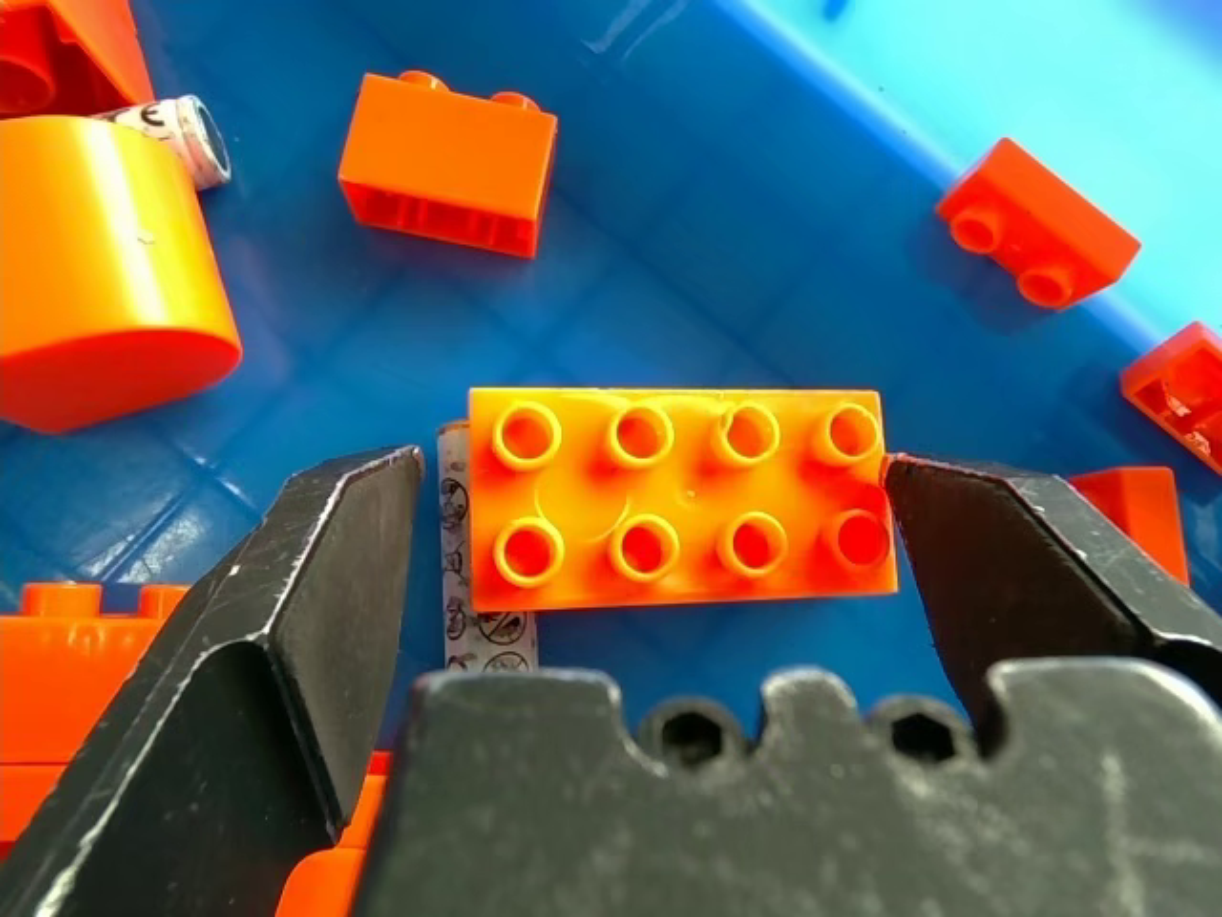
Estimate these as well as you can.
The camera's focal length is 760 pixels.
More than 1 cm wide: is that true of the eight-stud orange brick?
yep

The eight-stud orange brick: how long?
Lengthwise, the eight-stud orange brick comes in at around 6 cm.

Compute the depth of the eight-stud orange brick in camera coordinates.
In camera coordinates, the eight-stud orange brick has a depth of 10 cm.

